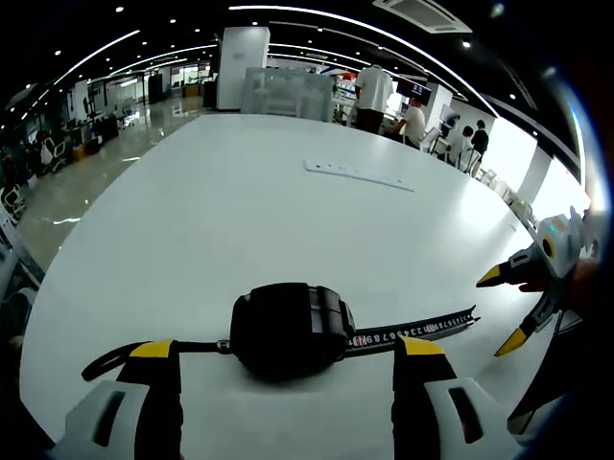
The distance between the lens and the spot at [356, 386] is 13.9 centimeters.
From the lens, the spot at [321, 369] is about 15.0 centimeters away.
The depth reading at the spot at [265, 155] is 40.6 centimeters.
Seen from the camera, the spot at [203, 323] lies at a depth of 16.4 centimeters.
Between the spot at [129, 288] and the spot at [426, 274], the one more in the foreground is the spot at [129, 288].
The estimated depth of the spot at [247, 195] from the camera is 30.2 centimeters.
